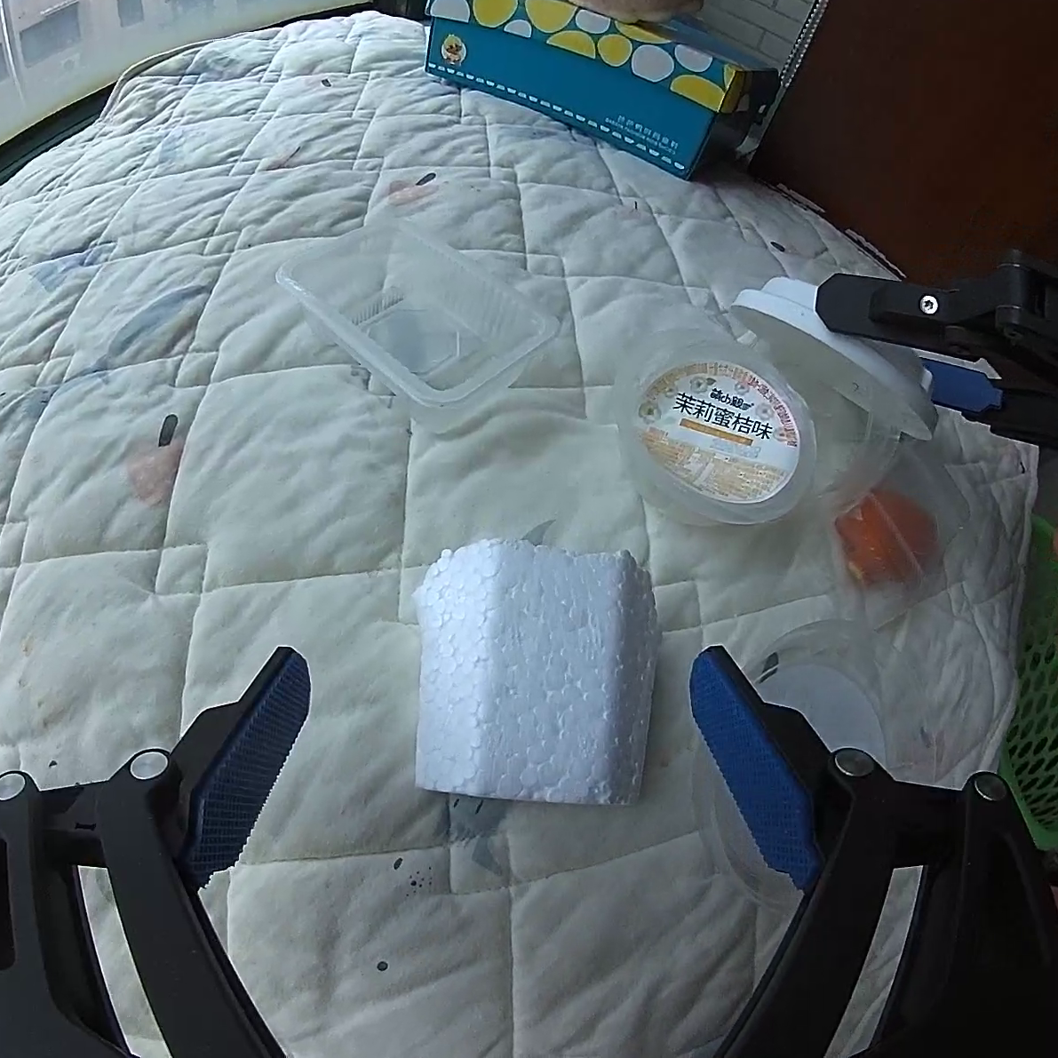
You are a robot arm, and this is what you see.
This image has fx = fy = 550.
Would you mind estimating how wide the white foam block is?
5.9cm, roughly.

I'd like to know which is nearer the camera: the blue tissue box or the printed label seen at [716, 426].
That would be the printed label.

